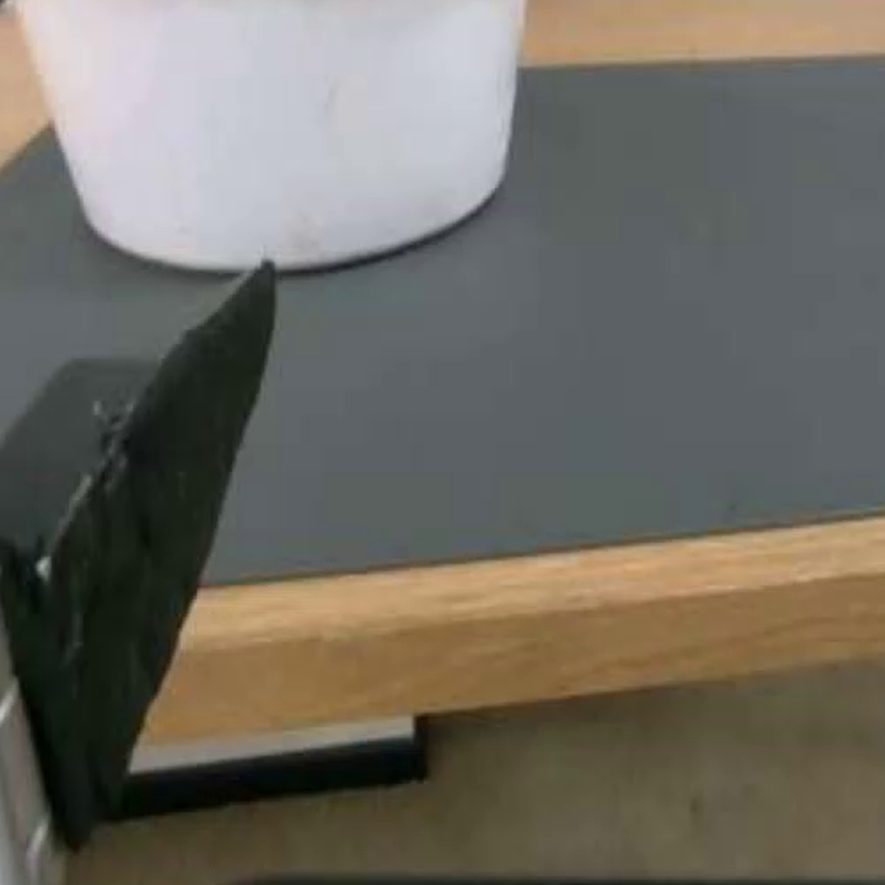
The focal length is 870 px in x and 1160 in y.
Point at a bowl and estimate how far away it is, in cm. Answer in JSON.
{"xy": [272, 68], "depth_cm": 30.1}
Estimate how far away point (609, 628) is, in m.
0.228
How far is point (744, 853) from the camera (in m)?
1.054
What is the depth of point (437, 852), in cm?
105.7
